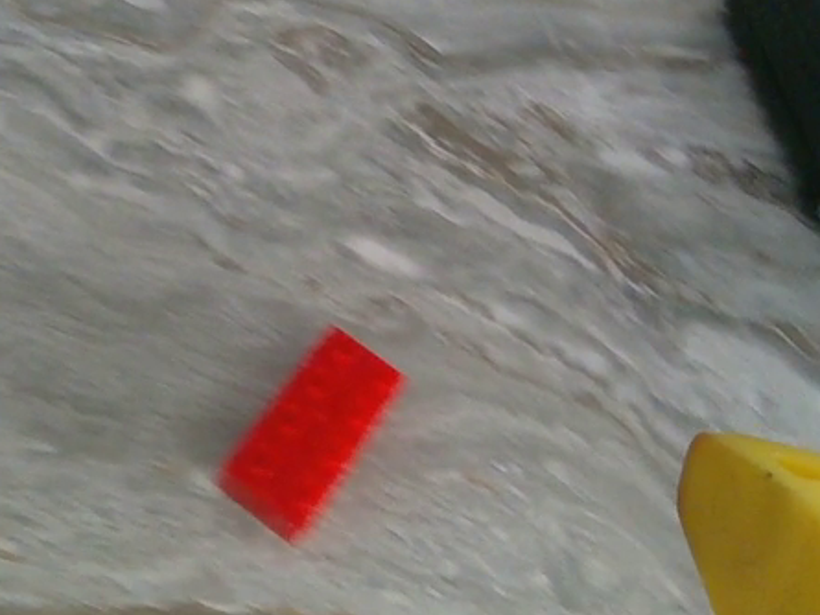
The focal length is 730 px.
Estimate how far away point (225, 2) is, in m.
0.371
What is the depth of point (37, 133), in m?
0.297
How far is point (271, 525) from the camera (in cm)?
22.5
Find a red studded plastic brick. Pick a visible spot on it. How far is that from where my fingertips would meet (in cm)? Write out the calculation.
Where the fingertips would meet: at (315, 479), depth ≈ 9.3 cm
Red studded plastic brick: at (290, 463), depth ≈ 22.0 cm
Forward = object depth − fingertip depth = 22.0 − 9.3 = 12.7 cm
Right of the fingertips ≈ -0.6 cm
Down from the fingertips ≈ 4.3 cm
Total distance = √(forward² + right² + down²) = √(12.7² + (-0.6)² + 4.3²) = 13.4 cm
